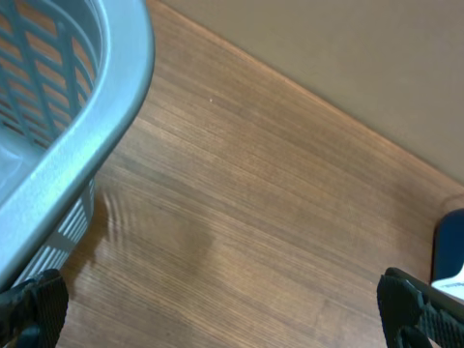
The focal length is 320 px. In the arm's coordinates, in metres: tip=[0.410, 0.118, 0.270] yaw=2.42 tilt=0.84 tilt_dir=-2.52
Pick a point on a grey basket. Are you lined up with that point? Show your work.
Grey basket: pixel (33, 67)
Spot straight below the gripper: (159, 288)
Error right in the picture: about -0.107 m
Error up in the picture: about 0.136 m
Picture right, in the arm's axes = (cos(yaw), sin(yaw)) = (cos(2.42), sin(2.42)) = (-0.751, 0.661)
Picture up, in the arm's axes = (-sin(yaw), cos(yaw)) = (-0.661, -0.751)
Move = error right * picture right + error up * picture up = -0.107 * (-0.751, 0.661) + 0.136 * (-0.661, -0.751) = (-0.010, -0.173) m
Goal = tip + move = (0.410, 0.118) + (-0.010, -0.173) = (0.400, -0.055) m
Distance to move = sqrt((-0.010)^2 + (-0.173)^2) = 0.173 m
Lined up (within 0.02 m)? 0.173 >= 0.02, so no
